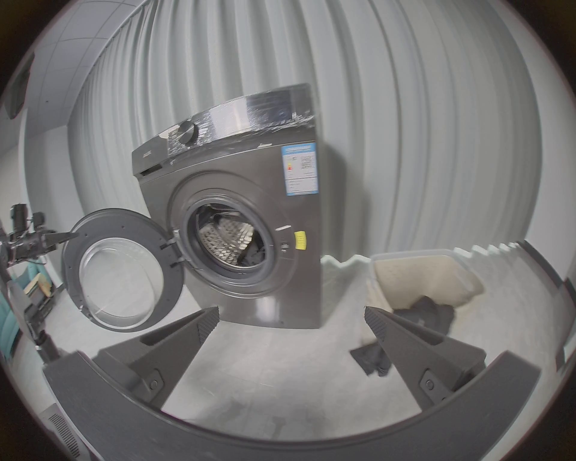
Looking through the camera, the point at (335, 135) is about 0.702 m away.
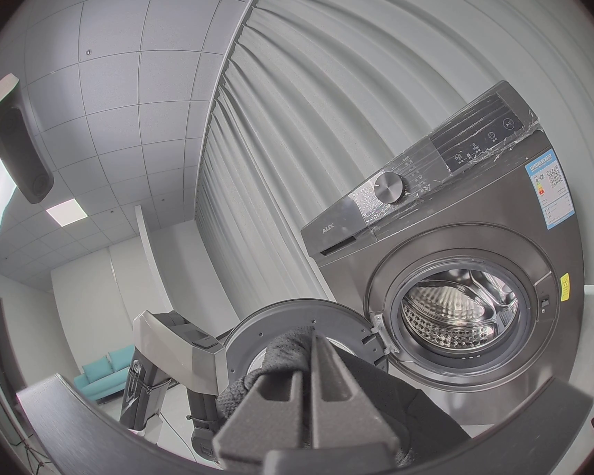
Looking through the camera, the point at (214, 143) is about 2.101 m away.
